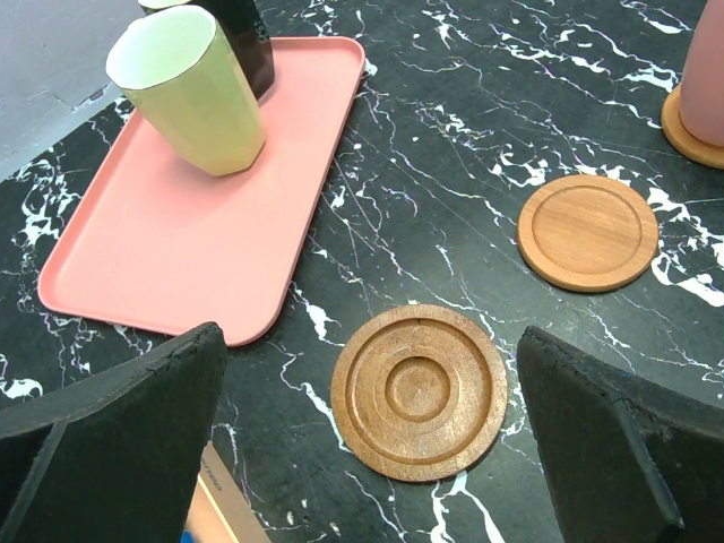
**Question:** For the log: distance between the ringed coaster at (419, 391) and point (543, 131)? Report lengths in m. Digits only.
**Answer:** 0.224

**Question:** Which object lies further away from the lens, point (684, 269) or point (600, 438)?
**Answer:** point (684, 269)

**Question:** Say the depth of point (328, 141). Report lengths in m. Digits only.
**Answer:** 0.417

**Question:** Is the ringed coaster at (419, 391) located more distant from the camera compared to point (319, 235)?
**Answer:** no

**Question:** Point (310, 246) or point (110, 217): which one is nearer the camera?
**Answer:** point (310, 246)

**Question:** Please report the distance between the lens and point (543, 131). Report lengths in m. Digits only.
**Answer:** 0.375

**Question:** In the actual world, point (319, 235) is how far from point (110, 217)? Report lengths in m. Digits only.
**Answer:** 0.199

